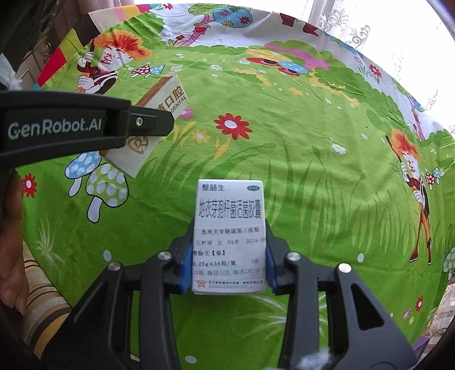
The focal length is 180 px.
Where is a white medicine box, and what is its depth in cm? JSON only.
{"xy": [229, 236], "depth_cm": 9.2}
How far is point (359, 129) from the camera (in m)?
0.202
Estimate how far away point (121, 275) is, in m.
0.059
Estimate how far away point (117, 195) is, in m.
0.134
